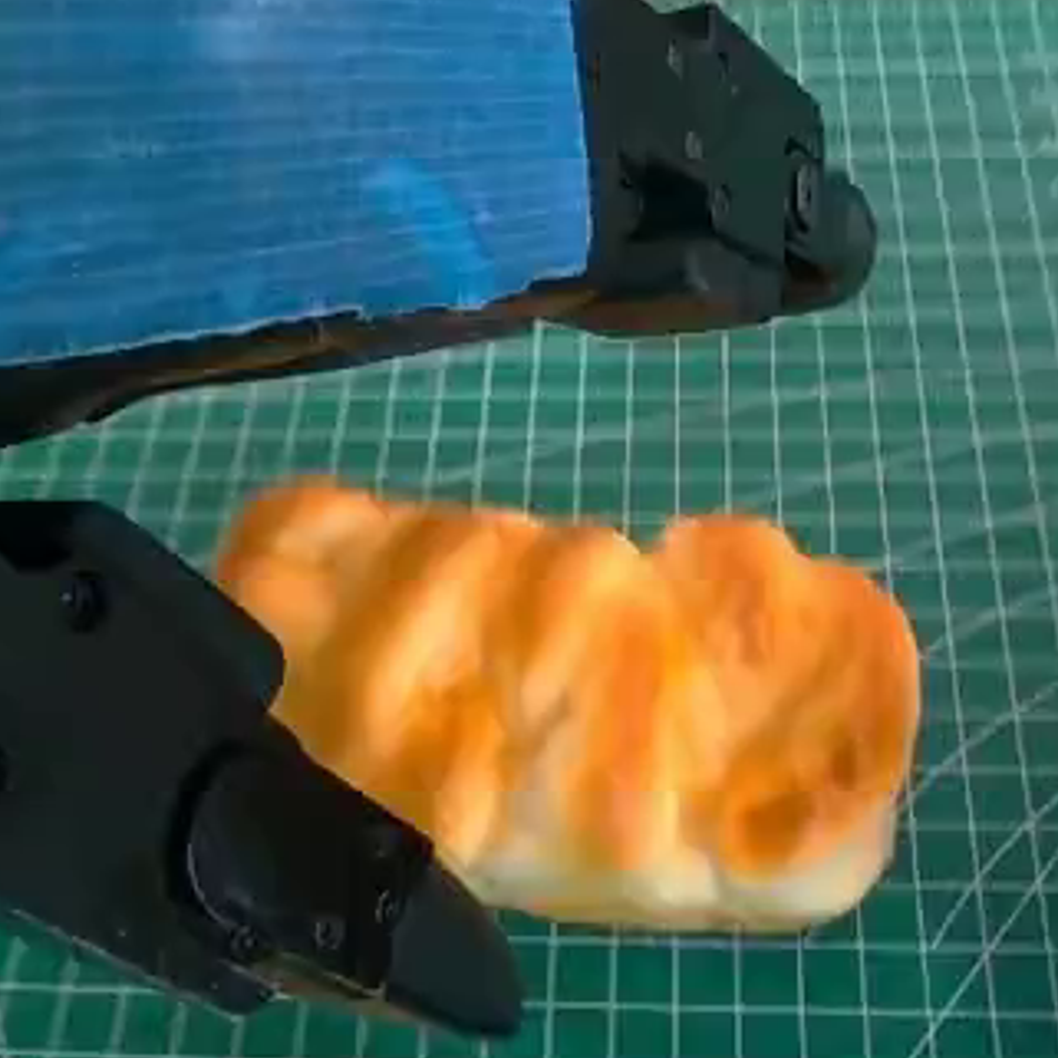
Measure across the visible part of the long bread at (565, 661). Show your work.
Physical span ≈ 6.0 cm
Edge pixels: (543, 919), (578, 521)
Apparent span = √((578 − 543)² + (919 − 521)²) = 400 px
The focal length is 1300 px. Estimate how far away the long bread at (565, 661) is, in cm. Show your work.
Distance = focal length × physical span / apparent span = 1300 × 6.0 / 400 = 19.5 cm
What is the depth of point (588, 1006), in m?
0.20
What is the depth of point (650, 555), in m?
0.20
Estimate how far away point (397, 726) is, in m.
0.18
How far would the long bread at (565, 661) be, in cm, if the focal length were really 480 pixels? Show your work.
Distance = focal length × physical span / apparent span = 480 × 6.0 / 400 = 7.2 cm
